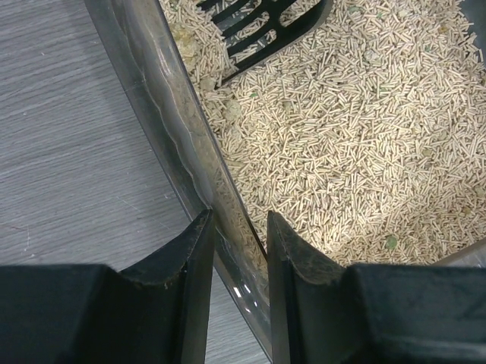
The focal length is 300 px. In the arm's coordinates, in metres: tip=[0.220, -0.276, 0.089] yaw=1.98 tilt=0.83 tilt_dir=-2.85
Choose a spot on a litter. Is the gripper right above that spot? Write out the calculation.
Litter: at (357, 136)
Going straight down, the gripper lands at: (238, 217)
Offset right in the picture ≈ 0.088 m
Offset up in the picture ≈ 0.047 m
Picture right, in the arm's axes = (cos(yaw), sin(yaw)) = (cos(1.98), sin(1.98)) = (-0.398, 0.917)
Picture up, in the arm's axes = (-sin(yaw), cos(yaw)) = (-0.917, -0.398)
Move = offset right × picture right + offset up × picture up = 0.088 × (-0.398, 0.917) + 0.047 × (-0.917, -0.398) = (-0.078, 0.062) m
Target = tip + move = (0.220, -0.276) + (-0.078, 0.062) = (0.142, -0.214) m
Distance to move = √((-0.078)² + 0.062²) = 0.100 m
Lined up (within 0.02 m)? 0.100 ≥ 0.02, so no
